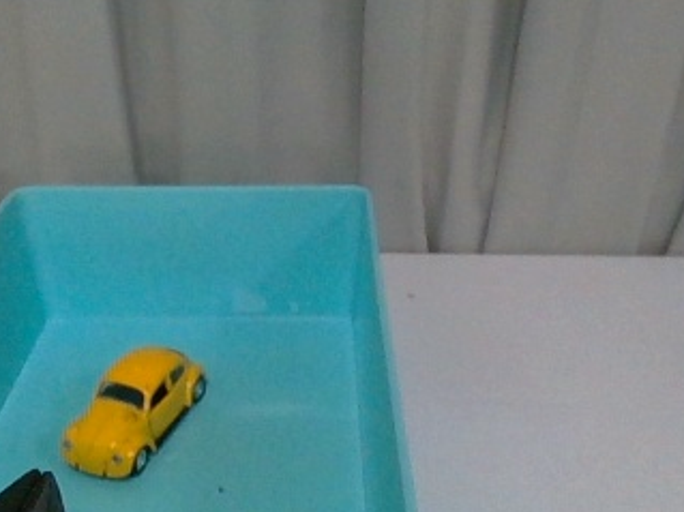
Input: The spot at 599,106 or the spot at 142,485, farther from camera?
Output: spot at 599,106
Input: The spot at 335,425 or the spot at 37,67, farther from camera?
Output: spot at 37,67
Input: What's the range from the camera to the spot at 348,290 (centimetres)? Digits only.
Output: 59.6
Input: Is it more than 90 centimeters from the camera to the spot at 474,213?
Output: No.
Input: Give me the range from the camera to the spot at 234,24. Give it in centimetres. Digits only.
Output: 58.9
